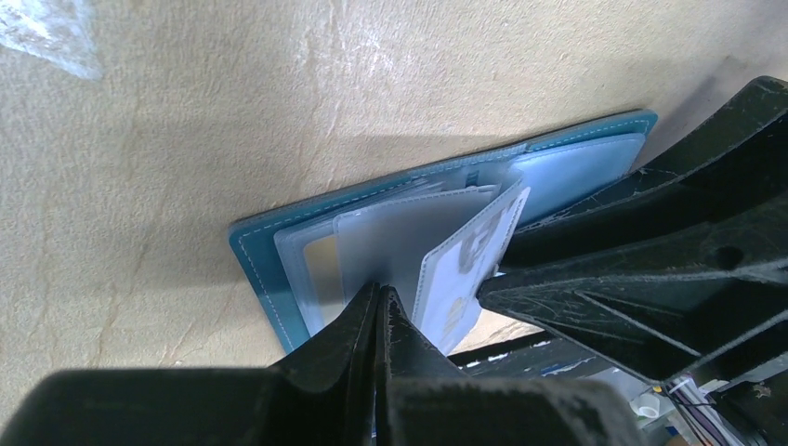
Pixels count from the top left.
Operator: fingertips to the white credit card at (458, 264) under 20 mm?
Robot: No
